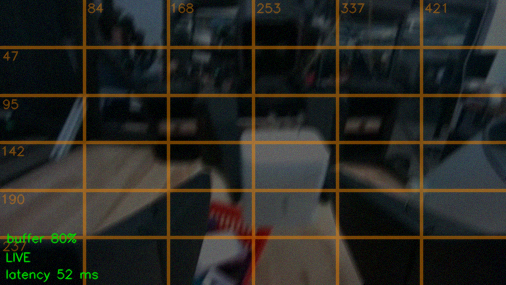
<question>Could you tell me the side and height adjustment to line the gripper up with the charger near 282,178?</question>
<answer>The alignment correction needed for the charger near 282,178 in the tool frame is 0.3 cm right and 0.0 cm up.</answer>
